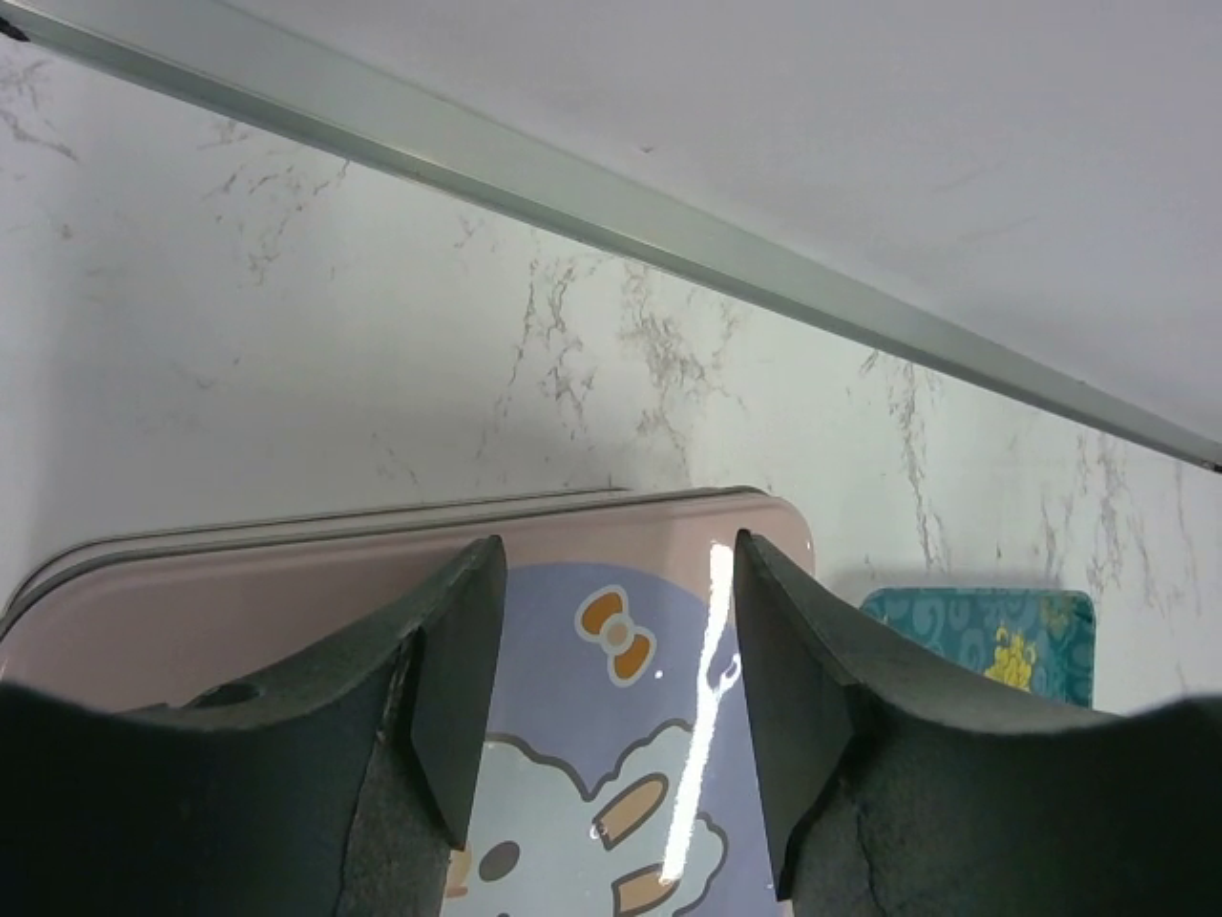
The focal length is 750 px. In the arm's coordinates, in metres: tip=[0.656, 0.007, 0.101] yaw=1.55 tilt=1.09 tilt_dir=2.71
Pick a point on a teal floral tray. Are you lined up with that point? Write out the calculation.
Teal floral tray: at (1028, 639)
Where the gripper would land, going straight down: (551, 551)
Error right in the image ≈ 0.371 m
Error up in the image ≈ -0.066 m
Image right, in the arm's axes = (cos(yaw), sin(yaw)) = (cos(1.55), sin(1.55)) = (0.021, 1.000)
Image up, in the arm's axes = (-sin(yaw), cos(yaw)) = (-1.000, 0.021)
Move = error right × image right + error up × image up = 0.371 × (0.021, 1.000) + (-0.066) × (-1.000, 0.021) = (0.074, 0.370) m
New position = tip + move = (0.656, 0.007) + (0.074, 0.370) = (0.730, 0.377) m
Distance to move = √(0.074² + 0.370²) = 0.377 m
Lined up (within 0.02 m)? 0.377 ≥ 0.02, so no
